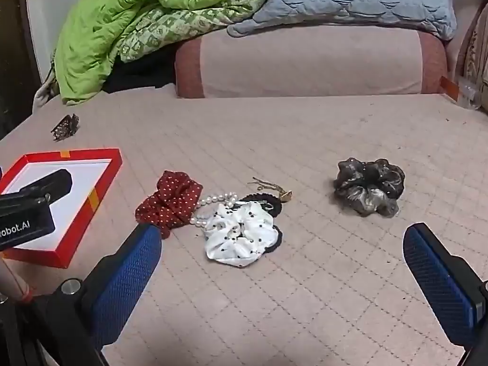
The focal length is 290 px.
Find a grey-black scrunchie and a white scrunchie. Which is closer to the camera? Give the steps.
Grey-black scrunchie: pixel (365, 186), depth ≈ 37.5 cm
White scrunchie: pixel (239, 237), depth ≈ 30.1 cm
Depths: 30.1 < 37.5
Closer to the camera: white scrunchie
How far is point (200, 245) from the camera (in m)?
0.327
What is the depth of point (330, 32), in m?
0.747
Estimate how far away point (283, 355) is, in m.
0.206
